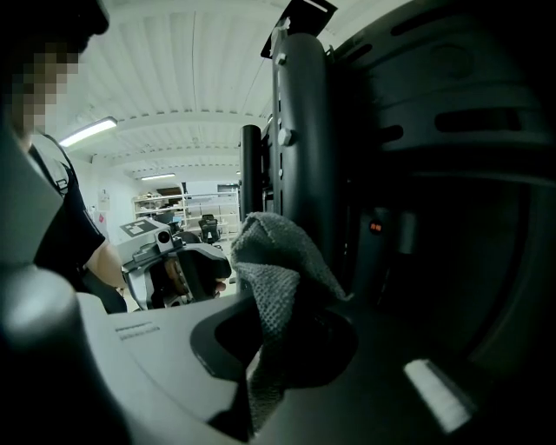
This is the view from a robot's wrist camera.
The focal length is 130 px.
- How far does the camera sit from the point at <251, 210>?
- 0.281 meters
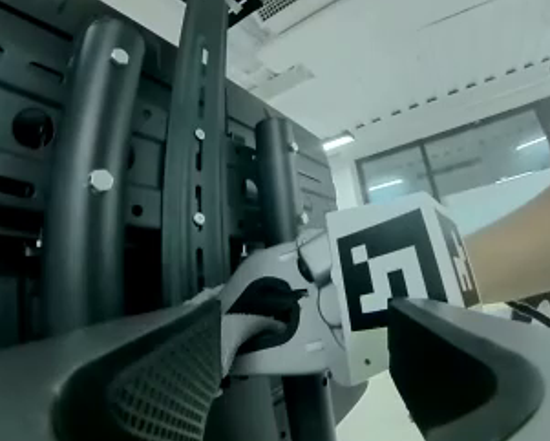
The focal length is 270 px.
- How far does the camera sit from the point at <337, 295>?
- 0.160 meters
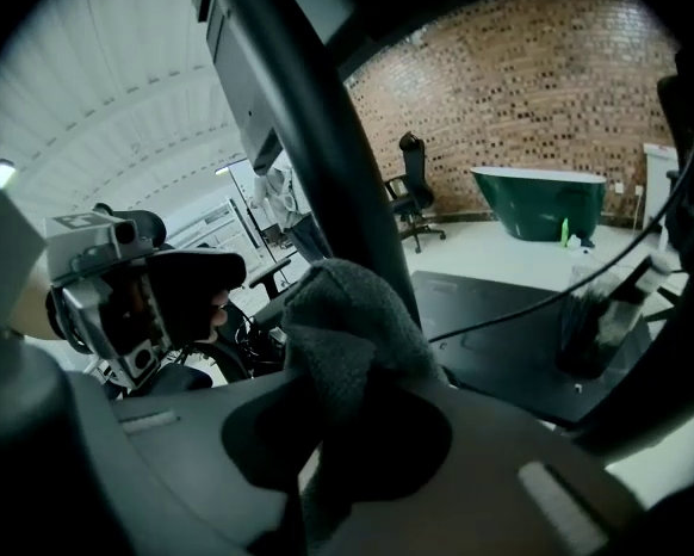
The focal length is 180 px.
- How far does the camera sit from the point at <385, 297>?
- 0.093 meters
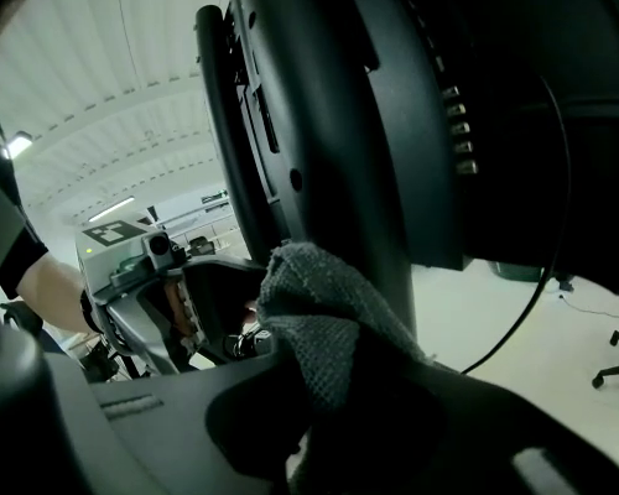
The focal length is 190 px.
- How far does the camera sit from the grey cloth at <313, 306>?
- 0.093 meters
